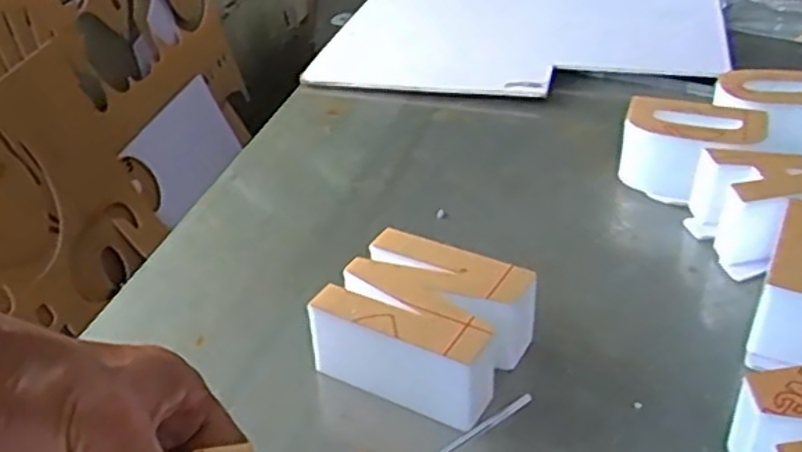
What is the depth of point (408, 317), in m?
0.360
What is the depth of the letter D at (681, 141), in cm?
51.1
